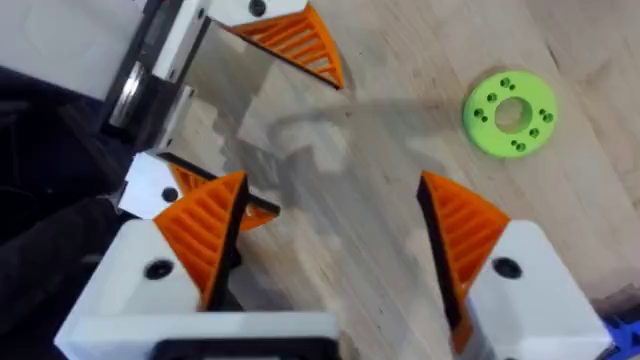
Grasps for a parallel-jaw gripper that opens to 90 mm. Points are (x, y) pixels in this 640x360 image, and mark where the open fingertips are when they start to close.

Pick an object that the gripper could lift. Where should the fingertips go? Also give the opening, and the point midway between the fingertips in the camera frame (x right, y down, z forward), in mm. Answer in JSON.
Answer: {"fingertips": [[495, 163], [505, 114]], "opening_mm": 54, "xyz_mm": [189, -38, 393]}

